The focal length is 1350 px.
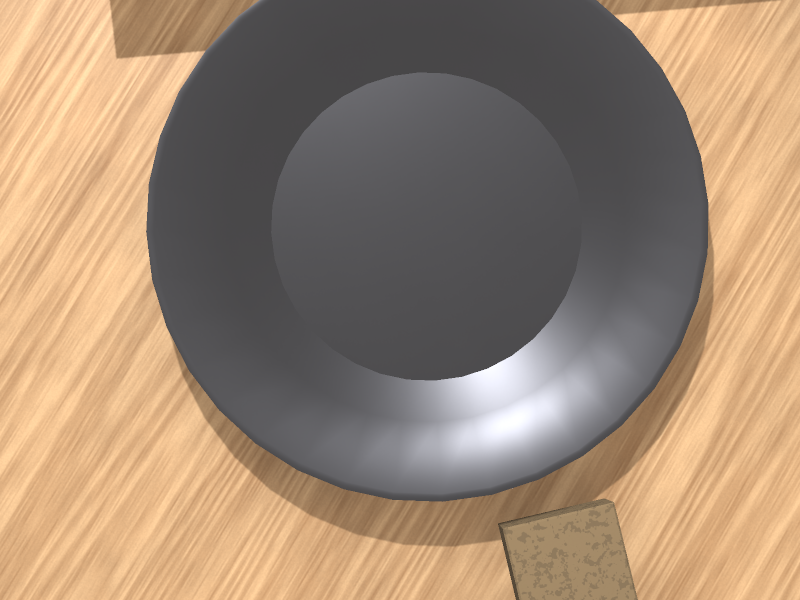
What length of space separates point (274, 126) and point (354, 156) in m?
0.04

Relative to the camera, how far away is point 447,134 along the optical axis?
55.4 centimetres

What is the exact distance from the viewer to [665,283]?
534 mm

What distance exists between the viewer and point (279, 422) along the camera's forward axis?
1.735ft

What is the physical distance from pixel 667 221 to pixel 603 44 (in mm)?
75

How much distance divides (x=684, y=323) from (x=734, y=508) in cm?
8.0

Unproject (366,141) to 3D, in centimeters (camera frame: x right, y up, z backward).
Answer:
(-1.4, 6.5, -55.4)

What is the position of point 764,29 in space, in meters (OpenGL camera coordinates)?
(0.151, 0.112, -0.562)

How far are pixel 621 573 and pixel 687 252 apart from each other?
12.7 centimetres

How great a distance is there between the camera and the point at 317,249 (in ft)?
1.80

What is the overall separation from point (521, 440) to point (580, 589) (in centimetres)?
6.1

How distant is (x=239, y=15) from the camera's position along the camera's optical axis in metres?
0.54

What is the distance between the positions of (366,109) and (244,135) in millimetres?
51

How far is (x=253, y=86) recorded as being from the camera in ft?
1.79

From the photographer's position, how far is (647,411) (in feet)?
1.80

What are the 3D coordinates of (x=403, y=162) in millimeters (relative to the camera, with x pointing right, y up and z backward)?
(1, 56, -553)

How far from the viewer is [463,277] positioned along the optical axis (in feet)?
1.80

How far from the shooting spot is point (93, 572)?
1.781 ft
